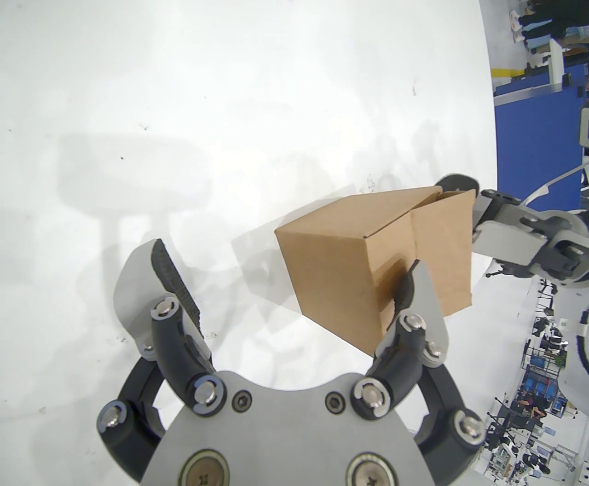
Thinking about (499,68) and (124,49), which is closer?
(124,49)

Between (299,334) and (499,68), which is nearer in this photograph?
(299,334)

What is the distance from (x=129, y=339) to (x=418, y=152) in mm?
325

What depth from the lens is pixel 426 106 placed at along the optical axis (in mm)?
253

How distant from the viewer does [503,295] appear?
3123 mm

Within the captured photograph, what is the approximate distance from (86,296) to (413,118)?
0.330m

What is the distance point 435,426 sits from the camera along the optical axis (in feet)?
0.203

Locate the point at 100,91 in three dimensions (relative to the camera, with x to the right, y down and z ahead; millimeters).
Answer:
(-91, -77, 100)

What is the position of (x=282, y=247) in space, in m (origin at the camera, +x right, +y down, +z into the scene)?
(-0.003, -0.001, 0.165)

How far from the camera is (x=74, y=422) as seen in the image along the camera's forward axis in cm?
10.8

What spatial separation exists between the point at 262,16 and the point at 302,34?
3.3 centimetres

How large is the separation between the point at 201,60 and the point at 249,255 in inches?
4.78

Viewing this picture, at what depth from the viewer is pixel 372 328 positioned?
0.382 ft

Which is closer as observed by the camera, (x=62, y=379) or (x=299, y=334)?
(x=62, y=379)

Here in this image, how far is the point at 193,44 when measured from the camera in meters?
0.119

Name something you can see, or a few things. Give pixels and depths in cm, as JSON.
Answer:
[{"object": "carton", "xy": [349, 276], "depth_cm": 11.6}]

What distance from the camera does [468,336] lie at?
258.7 cm

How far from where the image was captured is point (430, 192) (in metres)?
0.127
